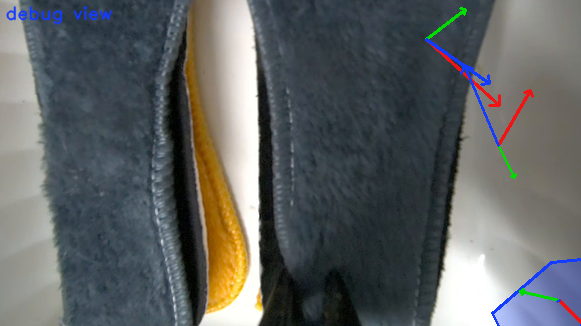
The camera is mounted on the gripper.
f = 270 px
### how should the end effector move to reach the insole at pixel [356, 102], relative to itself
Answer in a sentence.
It's 11mm to the right, 61mm up and 7mm forward.

